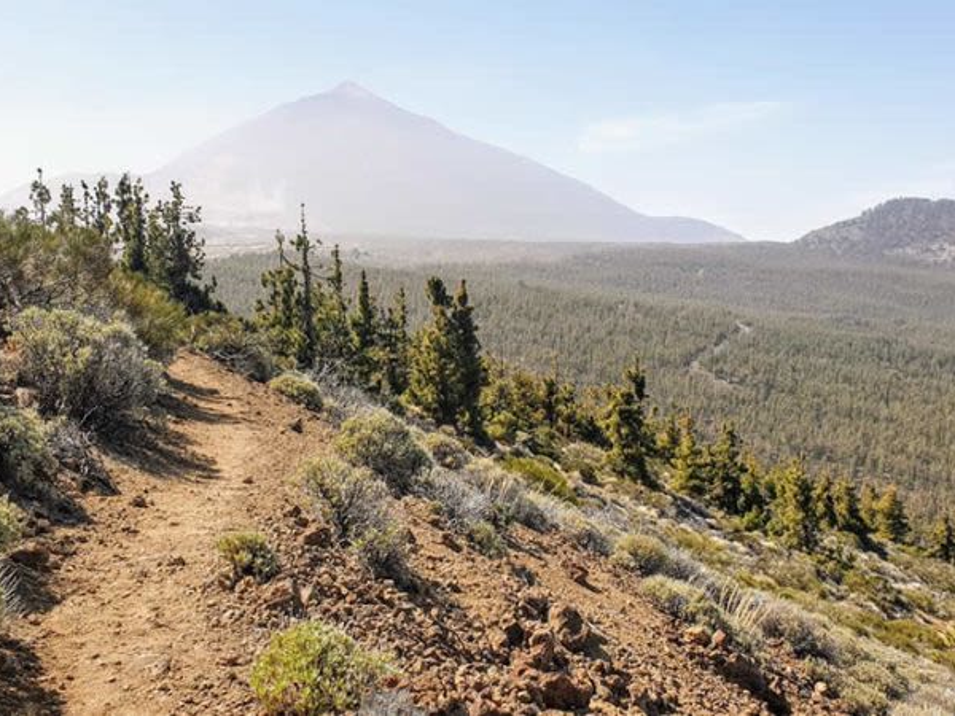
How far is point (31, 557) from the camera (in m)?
5.570
